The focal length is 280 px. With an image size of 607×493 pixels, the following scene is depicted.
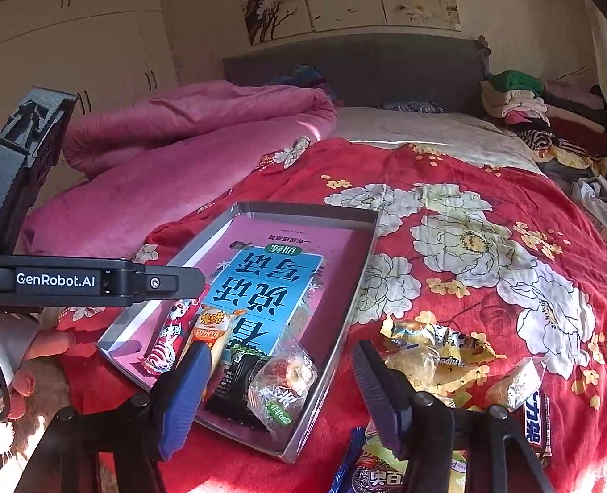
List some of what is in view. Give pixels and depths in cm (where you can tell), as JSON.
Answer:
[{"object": "pink quilt", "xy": [179, 152], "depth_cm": 59.7}, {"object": "red-white snack", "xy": [163, 350], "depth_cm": 21.0}, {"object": "dark pack", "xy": [237, 384], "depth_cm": 17.3}, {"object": "shallow grey box", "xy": [309, 210], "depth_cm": 38.7}, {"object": "clear wrapped sweet", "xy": [288, 375]}, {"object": "orange rice-cracker pack", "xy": [209, 329], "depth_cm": 22.6}]

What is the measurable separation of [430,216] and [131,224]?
0.47m

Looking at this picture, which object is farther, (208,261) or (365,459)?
(208,261)

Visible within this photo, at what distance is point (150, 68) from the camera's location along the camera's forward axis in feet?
6.56

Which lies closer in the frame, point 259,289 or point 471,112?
point 259,289

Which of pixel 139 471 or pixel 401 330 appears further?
pixel 401 330

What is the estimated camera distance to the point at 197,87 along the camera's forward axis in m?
0.82

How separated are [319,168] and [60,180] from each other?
2095 millimetres

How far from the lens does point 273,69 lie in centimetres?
193.8

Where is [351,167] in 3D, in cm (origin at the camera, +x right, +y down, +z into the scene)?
(10.4, -17.4, 57.5)

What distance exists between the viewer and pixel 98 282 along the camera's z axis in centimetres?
8.2

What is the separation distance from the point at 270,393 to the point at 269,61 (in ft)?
8.01

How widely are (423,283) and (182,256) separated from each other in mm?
291

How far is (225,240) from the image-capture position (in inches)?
15.17

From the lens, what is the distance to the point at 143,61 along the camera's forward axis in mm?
1891

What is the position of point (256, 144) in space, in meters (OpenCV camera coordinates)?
(-0.114, -0.259, 0.654)

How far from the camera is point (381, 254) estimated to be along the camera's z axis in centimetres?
32.3

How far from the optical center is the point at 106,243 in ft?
1.18
